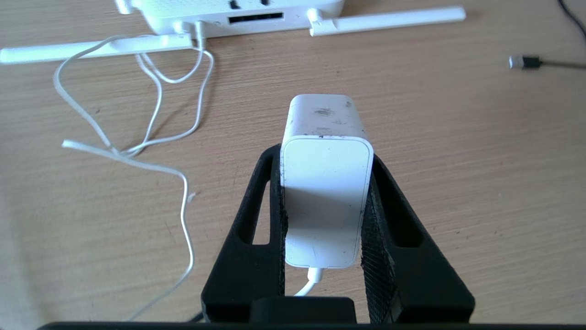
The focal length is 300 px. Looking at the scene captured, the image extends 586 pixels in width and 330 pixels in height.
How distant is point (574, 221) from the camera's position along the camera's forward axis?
282mm

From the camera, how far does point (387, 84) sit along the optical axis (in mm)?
313

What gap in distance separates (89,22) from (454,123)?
40.2cm

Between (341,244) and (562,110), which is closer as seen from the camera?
(341,244)

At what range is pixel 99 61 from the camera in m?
0.298

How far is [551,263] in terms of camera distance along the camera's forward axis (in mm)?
264

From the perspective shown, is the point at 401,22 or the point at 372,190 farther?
the point at 401,22

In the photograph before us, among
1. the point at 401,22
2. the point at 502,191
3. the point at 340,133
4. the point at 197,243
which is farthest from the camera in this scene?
the point at 401,22

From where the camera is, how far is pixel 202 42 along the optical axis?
0.296 m

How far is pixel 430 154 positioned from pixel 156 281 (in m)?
0.271

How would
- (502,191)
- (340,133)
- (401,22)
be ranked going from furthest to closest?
1. (401,22)
2. (502,191)
3. (340,133)

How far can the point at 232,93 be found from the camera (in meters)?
0.296

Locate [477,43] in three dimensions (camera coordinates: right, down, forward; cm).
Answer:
(21.8, -14.9, 34.7)

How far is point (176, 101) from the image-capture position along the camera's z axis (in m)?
0.289

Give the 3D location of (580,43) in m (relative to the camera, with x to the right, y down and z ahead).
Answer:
(0.350, -0.154, 0.358)

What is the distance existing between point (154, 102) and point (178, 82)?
31 millimetres

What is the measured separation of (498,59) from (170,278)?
16.30 inches

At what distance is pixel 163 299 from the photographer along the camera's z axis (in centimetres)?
23.0

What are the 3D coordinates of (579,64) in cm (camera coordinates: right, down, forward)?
(33.8, -12.3, 34.7)

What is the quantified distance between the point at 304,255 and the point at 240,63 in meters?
0.245

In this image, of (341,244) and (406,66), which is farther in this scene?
(406,66)

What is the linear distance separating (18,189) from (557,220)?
1.606 feet

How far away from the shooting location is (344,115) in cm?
11.1
